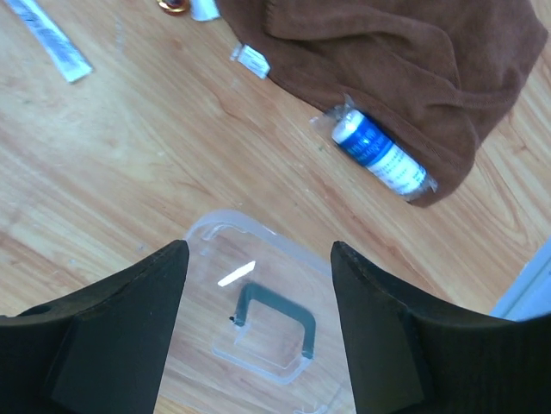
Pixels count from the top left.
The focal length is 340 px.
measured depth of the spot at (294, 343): 0.316 m
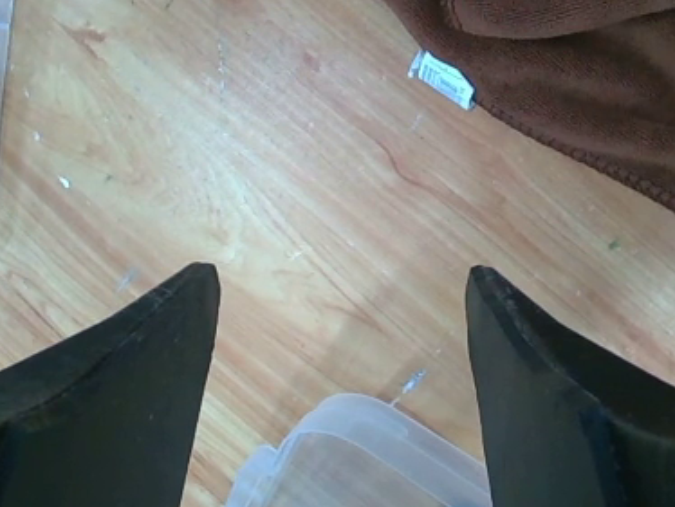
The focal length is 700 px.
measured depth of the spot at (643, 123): 0.243 m
